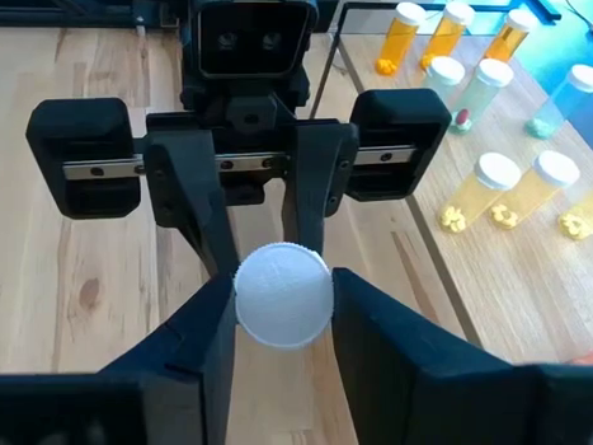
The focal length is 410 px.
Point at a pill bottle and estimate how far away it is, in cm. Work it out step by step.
Position in the image: (493, 178)
Opposite edges: (441, 227), (509, 158)
Apparent size = sqrt((509 - 441)^2 + (227 - 158)^2) = 97 px
Actual size ≈ 6.5 cm
Depth = focal length * actual size / apparent size = 410 * 6.5 / 97 = 27.5 cm
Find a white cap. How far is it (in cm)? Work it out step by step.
Position in the image: (283, 284)
Opposite edges: (283, 243), (283, 349)
Apparent size = 349 - 243 = 106 px
Actual size ≈ 2.6 cm
Depth = focal length * actual size / apparent size = 410 * 2.6 / 106 = 10.1 cm
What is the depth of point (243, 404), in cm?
35.5
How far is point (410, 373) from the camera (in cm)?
6.1
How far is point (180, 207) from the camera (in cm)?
17.9
